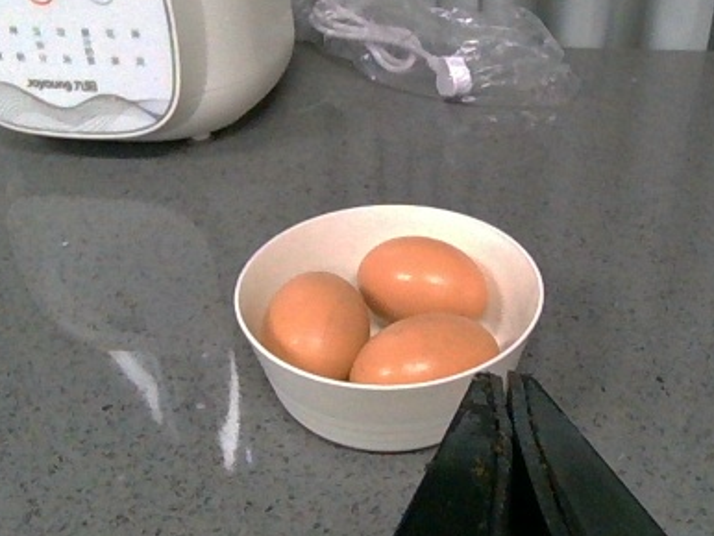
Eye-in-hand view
shallower of the surface at 385,309 and the surface at 609,494 ... the surface at 609,494
shallower of the surface at 84,154 and the surface at 335,435 ... the surface at 335,435
shallower of the surface at 226,320 and the surface at 618,459 ... the surface at 618,459
